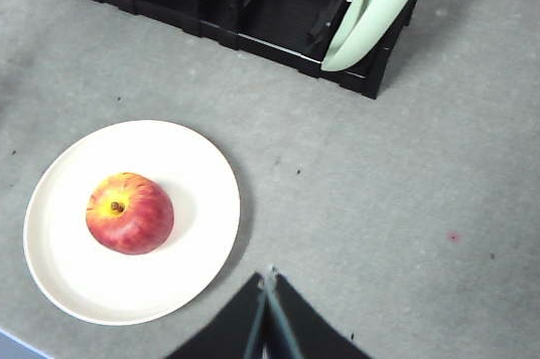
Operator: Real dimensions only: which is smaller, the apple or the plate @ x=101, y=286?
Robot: The apple
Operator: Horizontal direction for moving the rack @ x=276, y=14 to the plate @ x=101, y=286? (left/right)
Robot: Left
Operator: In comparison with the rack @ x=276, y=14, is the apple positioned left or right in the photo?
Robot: Left
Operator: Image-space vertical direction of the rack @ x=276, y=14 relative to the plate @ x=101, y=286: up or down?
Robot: Up
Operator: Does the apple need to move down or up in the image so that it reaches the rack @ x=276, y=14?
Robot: Up
